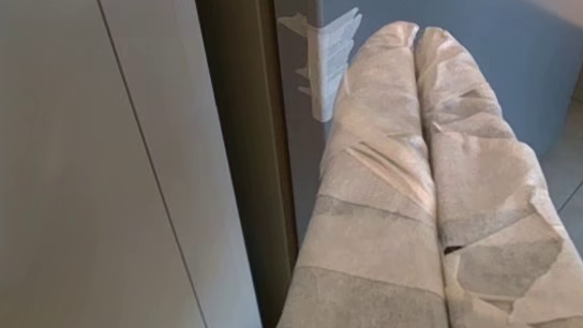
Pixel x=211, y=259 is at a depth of 68 cm.
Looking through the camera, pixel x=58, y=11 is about 39 cm away.
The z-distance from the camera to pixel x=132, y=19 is 43 cm.
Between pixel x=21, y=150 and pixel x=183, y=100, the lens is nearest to pixel x=21, y=150.
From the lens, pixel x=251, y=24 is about 48 cm away.
